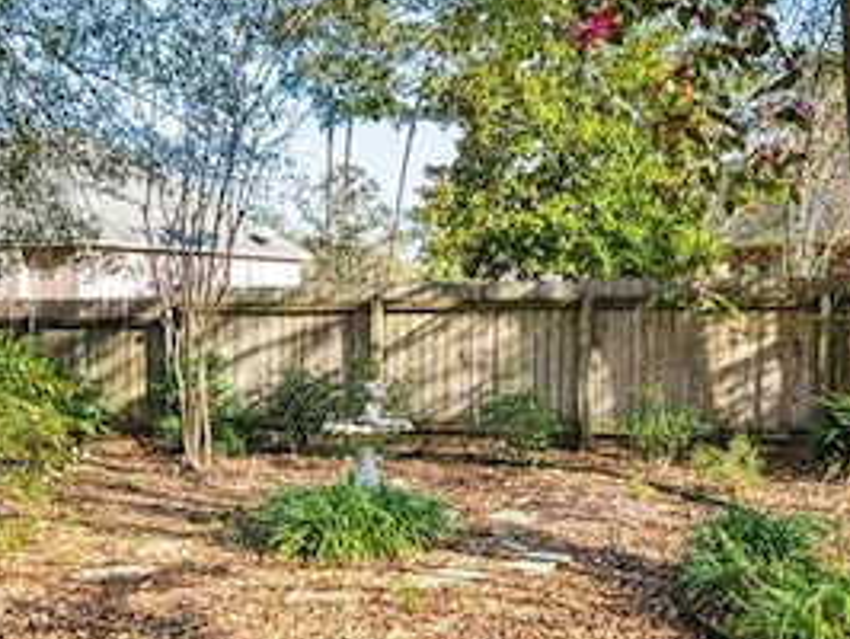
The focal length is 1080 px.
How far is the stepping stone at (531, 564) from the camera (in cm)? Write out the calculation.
Edges: (504, 560), (568, 560)
Physical size ≈ 27.0 cm
Size in pixels = 568 - 504 = 64 px
Distance = focal length * physical size / size in pixels = 1080 * 27.0 / 64 = 455.6 cm
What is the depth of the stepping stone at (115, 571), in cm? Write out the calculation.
Edges: (72, 575), (158, 569)
Physical size ≈ 33.4 cm
Size in pixels = sqrt((158 - 72)^2 + (575 - 569)^2) = 86 px
Distance = focal length * physical size / size in pixels = 1080 * 33.4 / 86 = 419.4 cm
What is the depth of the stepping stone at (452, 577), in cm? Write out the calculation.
Edges: (406, 582), (486, 573)
Physical size ≈ 31.2 cm
Size in pixels = sqrt((486 - 406)^2 + (582 - 573)^2) = 81 px
Distance = focal length * physical size / size in pixels = 1080 * 31.2 / 81 = 416.0 cm
